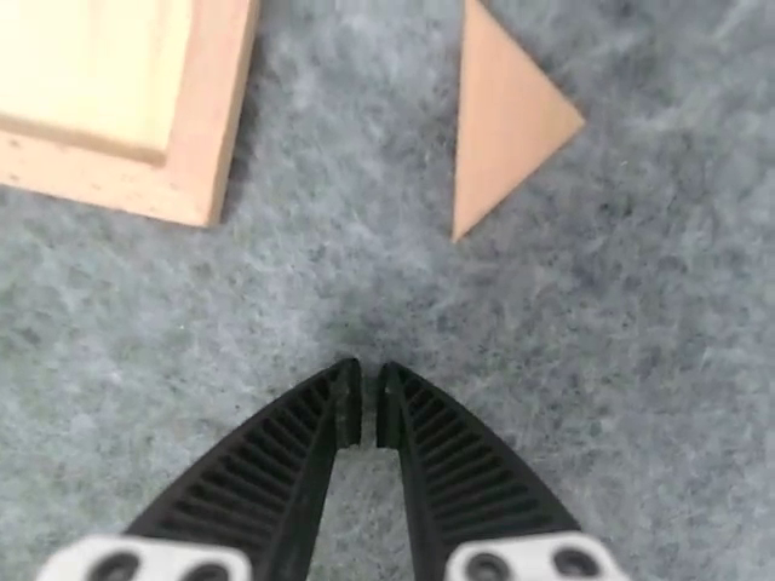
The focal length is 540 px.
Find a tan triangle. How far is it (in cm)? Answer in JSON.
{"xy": [504, 115], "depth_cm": 10.9}
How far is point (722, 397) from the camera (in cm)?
13.3
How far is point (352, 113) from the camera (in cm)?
11.5
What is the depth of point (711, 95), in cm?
12.3
